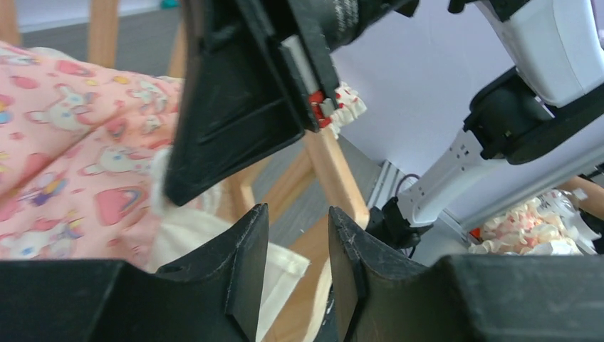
Prompt: Of the spot at (565, 49) and the spot at (154, 213), which is a longer way from the camera?
(a) the spot at (565, 49)
(b) the spot at (154, 213)
Response: a

Prompt: Which is farther from the spot the photo was taken from, the spot at (150, 62) or the spot at (34, 200)?
(a) the spot at (150, 62)
(b) the spot at (34, 200)
Response: a

Prompt: What's the extra depth of the spot at (495, 177) beyond the spot at (156, 192)?
(a) 114 cm
(b) 62 cm
Response: b

Prompt: What's the depth to the spot at (143, 156)?
(a) 10 cm
(b) 38 cm
(c) 25 cm
(d) 16 cm
Response: c

Prompt: The spot at (565, 49) is how far from the spot at (156, 192)?
(a) 54 cm
(b) 33 cm
Response: b

